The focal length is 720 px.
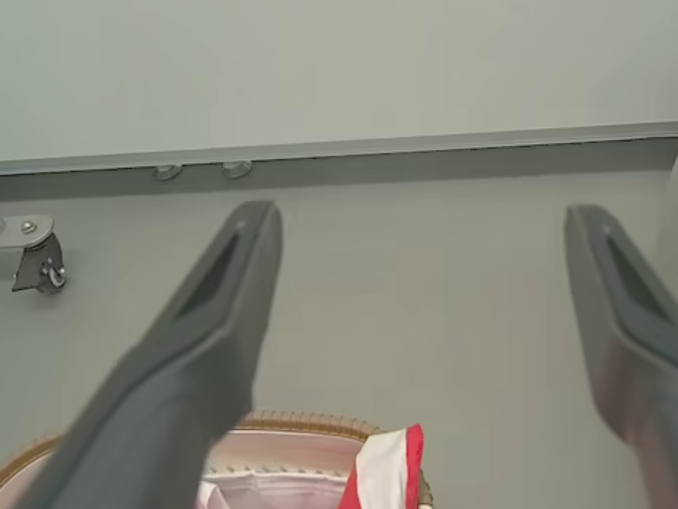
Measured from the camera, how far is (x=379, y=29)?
675 millimetres

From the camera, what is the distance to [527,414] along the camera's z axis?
0.599m

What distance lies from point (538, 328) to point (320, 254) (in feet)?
0.808

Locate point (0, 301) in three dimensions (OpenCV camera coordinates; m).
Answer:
(-0.370, 0.049, 0.826)

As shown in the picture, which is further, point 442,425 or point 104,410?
point 442,425

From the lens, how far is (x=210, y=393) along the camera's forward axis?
8.7 cm

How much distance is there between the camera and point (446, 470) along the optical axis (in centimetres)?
58.4

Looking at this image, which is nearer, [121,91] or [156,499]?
[156,499]

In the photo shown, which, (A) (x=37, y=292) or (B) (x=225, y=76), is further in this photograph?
(A) (x=37, y=292)

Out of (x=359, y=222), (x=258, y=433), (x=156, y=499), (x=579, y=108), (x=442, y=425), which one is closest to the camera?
(x=156, y=499)

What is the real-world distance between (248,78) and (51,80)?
220 mm

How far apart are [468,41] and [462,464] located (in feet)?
1.250

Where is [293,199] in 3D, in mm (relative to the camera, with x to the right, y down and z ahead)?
(-52, -66, 849)

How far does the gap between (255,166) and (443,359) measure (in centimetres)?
38.4

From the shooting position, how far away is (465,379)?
63.6 cm

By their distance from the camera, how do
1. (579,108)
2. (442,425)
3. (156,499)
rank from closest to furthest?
(156,499)
(442,425)
(579,108)

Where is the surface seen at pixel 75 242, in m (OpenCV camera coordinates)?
(-0.309, -0.015, 0.874)

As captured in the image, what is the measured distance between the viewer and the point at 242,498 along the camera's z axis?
0.511 meters

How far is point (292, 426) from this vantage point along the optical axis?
0.470 m

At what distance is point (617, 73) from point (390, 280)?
30.6cm

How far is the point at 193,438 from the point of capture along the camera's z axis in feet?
0.271

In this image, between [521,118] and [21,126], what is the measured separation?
1.847 feet

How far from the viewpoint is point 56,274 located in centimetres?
80.4
